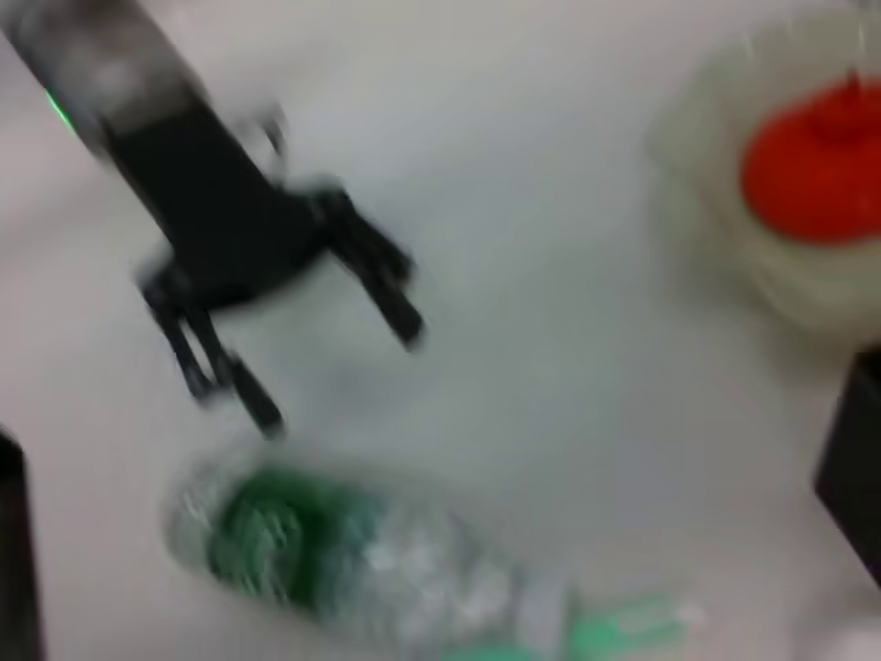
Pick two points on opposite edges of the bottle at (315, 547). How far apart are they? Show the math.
Physical size ≈ 16.8 cm
Edges: (171, 506), (566, 620)
Size in the image = √((566 - 171)² + (620 - 506)²) = 411 px
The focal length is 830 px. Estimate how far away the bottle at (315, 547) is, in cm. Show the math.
Distance = focal length · physical size / size in the image = 830 · 16.8 / 411 = 33.9 cm
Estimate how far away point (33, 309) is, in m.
0.518
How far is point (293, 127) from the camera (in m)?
0.569
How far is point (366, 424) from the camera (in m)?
0.419
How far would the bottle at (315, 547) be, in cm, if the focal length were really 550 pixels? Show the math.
Distance = focal length · physical size / size in the image = 550 · 16.8 / 411 = 22.5 cm
